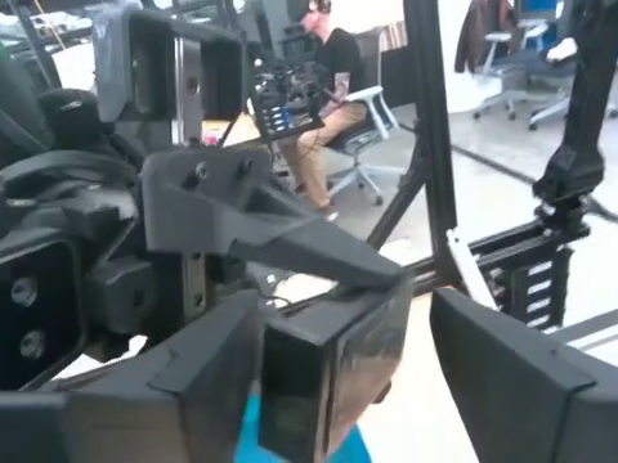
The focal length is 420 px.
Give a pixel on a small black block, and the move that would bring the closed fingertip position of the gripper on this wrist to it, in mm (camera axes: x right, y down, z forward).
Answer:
[328,367], offset (-6, 13, -8)

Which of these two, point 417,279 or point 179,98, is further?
point 417,279

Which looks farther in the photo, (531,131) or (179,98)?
(531,131)

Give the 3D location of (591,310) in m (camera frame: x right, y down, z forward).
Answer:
(1.192, 0.334, 1.730)

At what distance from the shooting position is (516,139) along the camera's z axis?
387.6 cm

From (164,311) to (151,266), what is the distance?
19 mm

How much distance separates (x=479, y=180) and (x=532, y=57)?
2.165 m

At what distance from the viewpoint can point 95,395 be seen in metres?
0.040

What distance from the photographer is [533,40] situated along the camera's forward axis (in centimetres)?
446.3

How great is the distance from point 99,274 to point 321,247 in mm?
84

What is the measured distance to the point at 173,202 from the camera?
0.140 metres

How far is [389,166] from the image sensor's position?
3.590 metres

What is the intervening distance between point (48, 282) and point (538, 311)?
837 mm

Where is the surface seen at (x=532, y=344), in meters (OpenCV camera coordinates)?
(0.039, 0.020, 0.072)

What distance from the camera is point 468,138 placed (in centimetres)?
420.8

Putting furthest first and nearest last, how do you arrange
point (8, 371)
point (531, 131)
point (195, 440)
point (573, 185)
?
point (531, 131) > point (573, 185) > point (8, 371) > point (195, 440)

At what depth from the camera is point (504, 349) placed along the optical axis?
2.84 inches

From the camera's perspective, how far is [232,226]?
14.8cm
